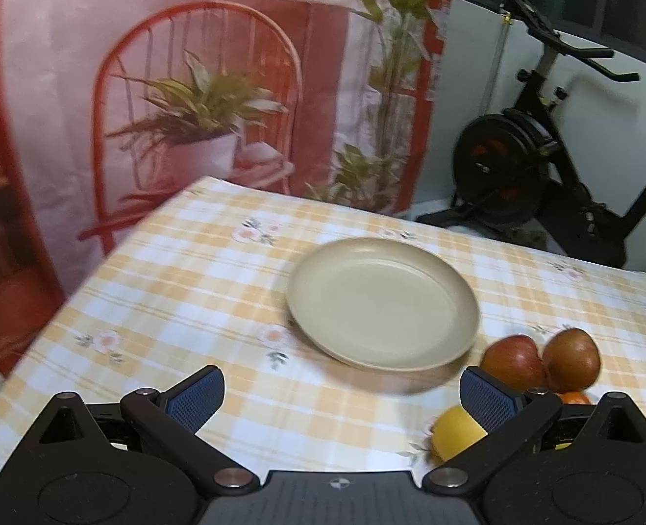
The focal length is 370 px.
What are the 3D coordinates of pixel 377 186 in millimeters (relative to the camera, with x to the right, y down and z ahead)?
(152, -216, 1015)

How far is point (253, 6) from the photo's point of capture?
0.515 metres

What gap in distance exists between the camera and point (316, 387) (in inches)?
11.65

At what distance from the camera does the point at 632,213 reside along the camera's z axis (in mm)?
874

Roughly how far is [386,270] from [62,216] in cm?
51.0

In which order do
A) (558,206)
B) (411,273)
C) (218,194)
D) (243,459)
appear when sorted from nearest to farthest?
(243,459)
(411,273)
(218,194)
(558,206)

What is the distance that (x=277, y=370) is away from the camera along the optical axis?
30.7cm

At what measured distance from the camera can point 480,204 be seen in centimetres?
144.6

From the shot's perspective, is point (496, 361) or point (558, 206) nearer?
point (496, 361)

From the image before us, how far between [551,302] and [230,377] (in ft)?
1.307

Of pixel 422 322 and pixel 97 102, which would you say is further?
pixel 97 102

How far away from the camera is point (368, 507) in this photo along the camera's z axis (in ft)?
0.164

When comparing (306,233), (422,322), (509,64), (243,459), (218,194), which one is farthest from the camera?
(509,64)

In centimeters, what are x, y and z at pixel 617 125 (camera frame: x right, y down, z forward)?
(115.5, -57.0, 102.6)

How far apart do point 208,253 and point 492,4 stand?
69.58 inches

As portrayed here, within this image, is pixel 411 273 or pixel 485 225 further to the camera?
pixel 485 225

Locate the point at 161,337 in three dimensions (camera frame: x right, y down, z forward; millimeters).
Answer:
(-156, 71, 323)

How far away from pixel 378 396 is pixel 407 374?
0.038 meters

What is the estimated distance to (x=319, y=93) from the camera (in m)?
0.731

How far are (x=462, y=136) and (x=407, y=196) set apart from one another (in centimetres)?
54.0

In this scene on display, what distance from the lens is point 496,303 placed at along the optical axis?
40.3 centimetres

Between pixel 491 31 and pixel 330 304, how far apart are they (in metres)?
1.630

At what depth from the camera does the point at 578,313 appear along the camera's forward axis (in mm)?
394
